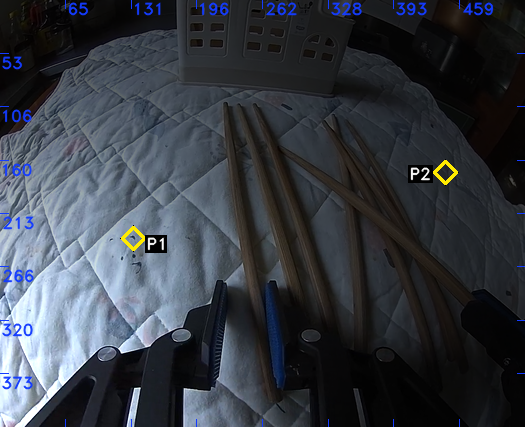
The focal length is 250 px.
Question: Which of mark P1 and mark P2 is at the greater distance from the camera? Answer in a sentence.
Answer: Between mark P1 and mark P2, the more distant from the lens is mark P2.

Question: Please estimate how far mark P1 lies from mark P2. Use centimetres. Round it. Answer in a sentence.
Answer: Going straight from mark P1 to mark P2 covers 32 centimetres.

